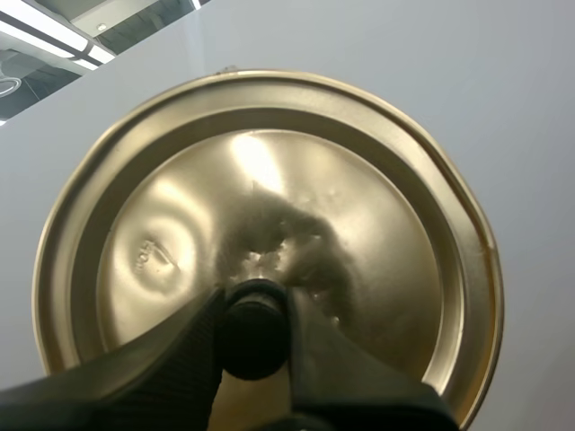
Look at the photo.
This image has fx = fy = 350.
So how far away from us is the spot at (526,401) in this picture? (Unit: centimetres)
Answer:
37.1
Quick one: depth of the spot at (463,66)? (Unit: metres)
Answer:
0.389
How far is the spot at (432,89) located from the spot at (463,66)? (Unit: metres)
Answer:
0.042
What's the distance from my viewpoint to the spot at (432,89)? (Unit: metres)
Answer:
0.391
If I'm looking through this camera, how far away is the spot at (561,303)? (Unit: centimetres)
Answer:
37.2
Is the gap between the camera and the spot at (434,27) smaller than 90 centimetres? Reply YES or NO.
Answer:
YES.
